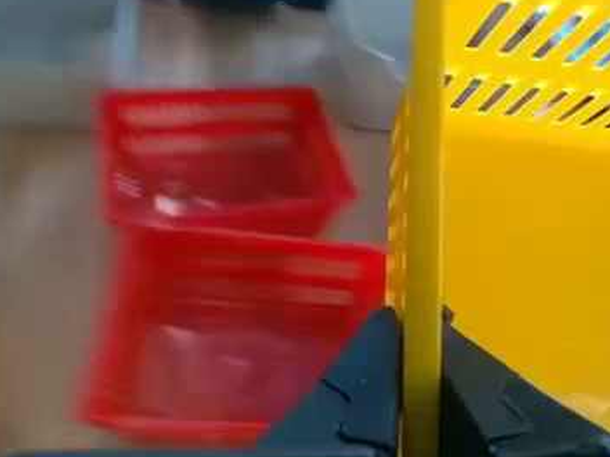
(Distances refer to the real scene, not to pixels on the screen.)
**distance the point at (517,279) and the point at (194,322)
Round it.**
0.23 meters

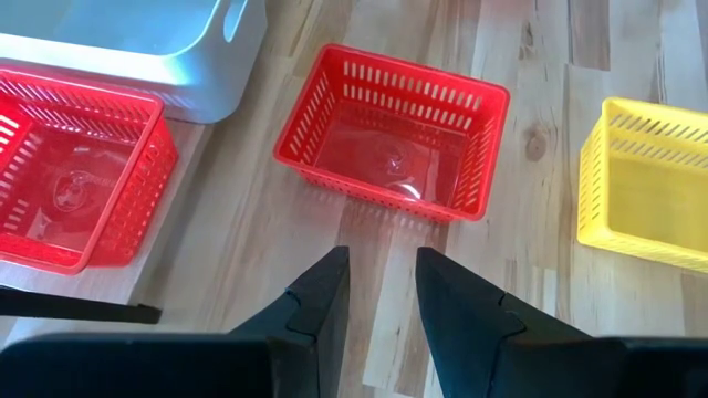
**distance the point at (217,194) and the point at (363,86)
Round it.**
0.16 meters

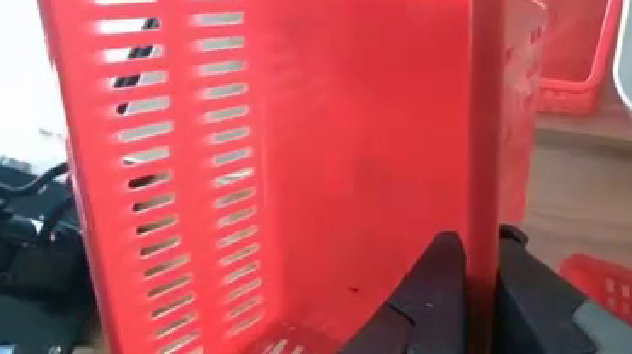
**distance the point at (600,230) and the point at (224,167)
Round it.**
0.22 meters

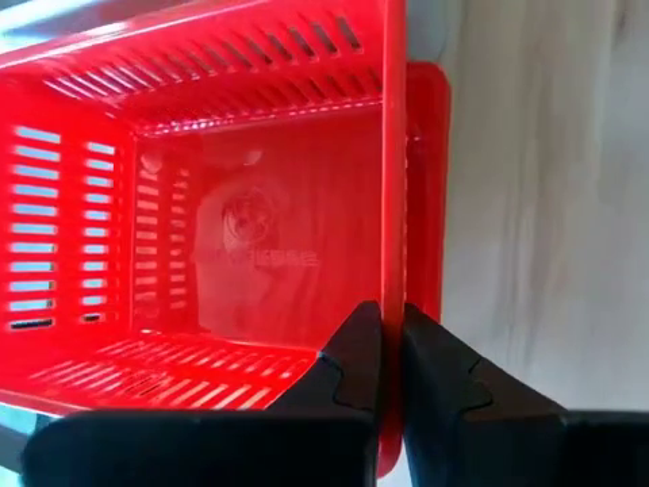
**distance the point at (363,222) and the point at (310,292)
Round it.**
0.04 meters

